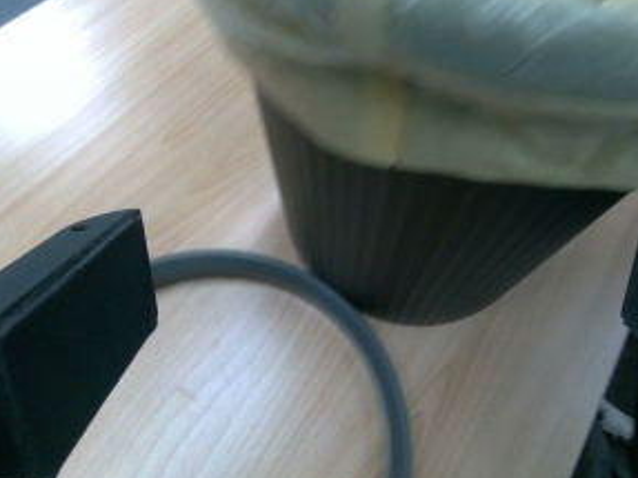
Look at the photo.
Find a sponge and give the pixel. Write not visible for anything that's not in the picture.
not visible
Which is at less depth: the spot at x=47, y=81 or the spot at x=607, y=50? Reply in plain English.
The spot at x=607, y=50 is closer to the camera.
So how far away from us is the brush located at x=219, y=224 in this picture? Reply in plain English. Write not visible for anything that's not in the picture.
not visible
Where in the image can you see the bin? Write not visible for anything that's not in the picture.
x=425, y=234
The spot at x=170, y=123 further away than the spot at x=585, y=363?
yes
